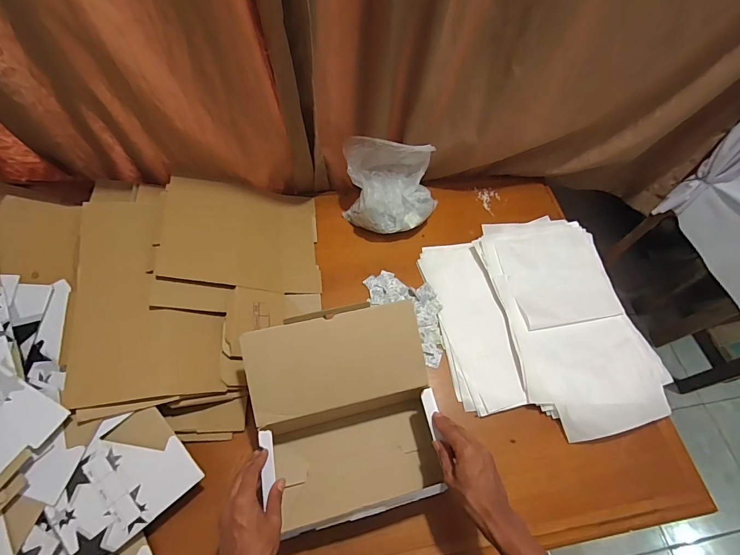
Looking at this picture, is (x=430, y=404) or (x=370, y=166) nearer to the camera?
(x=430, y=404)

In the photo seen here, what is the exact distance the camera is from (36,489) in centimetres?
53.8

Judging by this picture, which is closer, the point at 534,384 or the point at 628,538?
the point at 534,384

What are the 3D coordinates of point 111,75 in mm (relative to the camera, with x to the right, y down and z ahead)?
(-391, -306, 573)

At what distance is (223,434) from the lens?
2.156 feet

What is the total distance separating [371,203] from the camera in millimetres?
804

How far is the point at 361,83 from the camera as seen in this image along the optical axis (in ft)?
2.326

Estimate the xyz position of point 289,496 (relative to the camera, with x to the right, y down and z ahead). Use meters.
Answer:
(-0.131, 0.355, 0.615)

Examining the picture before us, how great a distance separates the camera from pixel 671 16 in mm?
634

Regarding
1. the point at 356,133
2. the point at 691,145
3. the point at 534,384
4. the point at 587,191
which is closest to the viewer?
the point at 534,384

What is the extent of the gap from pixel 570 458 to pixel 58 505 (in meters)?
0.817

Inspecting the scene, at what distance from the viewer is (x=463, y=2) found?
0.582m

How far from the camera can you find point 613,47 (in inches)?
26.67

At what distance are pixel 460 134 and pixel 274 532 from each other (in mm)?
782

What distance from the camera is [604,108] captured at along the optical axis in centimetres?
80.0

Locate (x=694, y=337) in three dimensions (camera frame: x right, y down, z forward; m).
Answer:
(1.275, 0.237, 1.489)

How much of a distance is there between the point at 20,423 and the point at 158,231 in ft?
1.177

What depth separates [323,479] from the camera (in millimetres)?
640

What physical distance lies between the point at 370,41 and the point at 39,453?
80.9 cm

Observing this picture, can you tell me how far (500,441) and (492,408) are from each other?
5.8cm

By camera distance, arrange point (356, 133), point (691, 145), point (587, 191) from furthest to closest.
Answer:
point (587, 191)
point (691, 145)
point (356, 133)

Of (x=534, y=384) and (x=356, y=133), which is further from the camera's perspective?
(x=356, y=133)

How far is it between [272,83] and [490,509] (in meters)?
0.721
